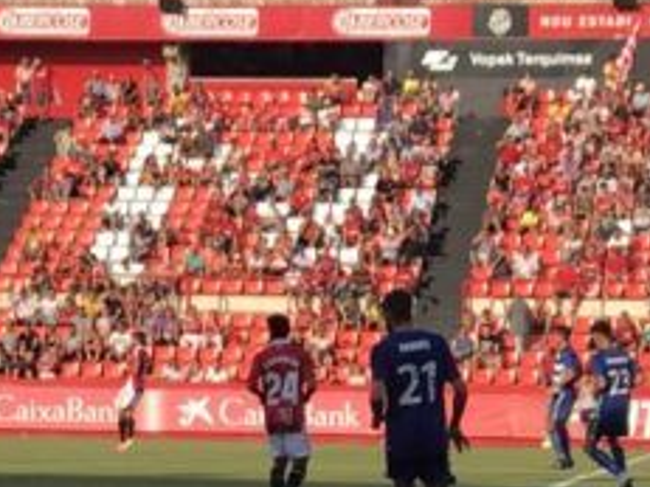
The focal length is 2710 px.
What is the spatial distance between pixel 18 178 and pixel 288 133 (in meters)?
5.97

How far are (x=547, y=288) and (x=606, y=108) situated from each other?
7.06m

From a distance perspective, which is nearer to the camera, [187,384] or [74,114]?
[187,384]

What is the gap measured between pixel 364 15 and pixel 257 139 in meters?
4.32

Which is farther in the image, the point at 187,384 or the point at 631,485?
the point at 187,384

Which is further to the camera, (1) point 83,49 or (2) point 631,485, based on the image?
(1) point 83,49

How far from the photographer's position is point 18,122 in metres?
61.1

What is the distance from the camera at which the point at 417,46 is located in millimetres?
61112

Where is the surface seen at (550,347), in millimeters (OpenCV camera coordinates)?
(4108, 1904, 49668)

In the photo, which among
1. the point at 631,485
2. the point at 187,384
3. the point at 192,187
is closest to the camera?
the point at 631,485

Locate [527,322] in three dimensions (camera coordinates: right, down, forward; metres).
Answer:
(3.75, 1.46, 50.42)

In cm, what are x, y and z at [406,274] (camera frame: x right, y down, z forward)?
(159, 61, 5316)

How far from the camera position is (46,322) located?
5220 centimetres

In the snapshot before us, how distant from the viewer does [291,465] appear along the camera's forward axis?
24.9 m

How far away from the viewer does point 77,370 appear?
2009 inches

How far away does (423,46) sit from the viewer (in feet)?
200

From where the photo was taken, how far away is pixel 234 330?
51320 millimetres

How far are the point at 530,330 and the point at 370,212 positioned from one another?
591 cm

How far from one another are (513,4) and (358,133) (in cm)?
511

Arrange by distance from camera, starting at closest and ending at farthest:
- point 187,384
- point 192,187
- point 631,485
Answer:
point 631,485
point 187,384
point 192,187

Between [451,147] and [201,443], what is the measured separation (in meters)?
15.7

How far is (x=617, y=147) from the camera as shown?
56.4m

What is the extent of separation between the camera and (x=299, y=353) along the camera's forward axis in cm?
2483
